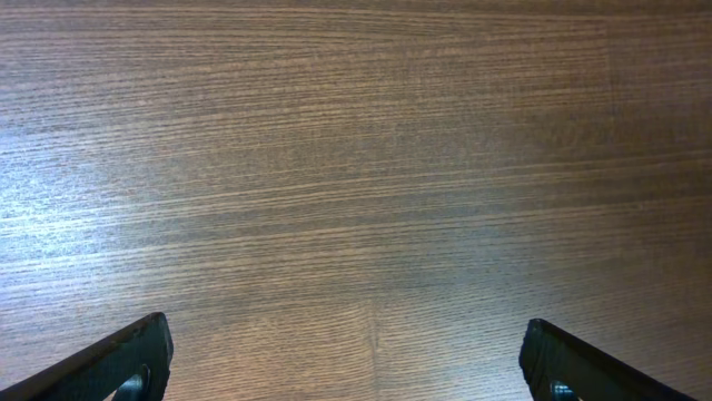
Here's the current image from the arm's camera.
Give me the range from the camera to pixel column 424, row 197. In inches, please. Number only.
8.5
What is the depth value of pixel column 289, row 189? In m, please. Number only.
0.205
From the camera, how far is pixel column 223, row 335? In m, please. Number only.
0.203
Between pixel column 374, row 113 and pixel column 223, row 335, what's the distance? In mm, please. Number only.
154
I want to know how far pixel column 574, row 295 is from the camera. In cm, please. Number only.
22.9
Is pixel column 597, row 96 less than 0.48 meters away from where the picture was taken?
Yes
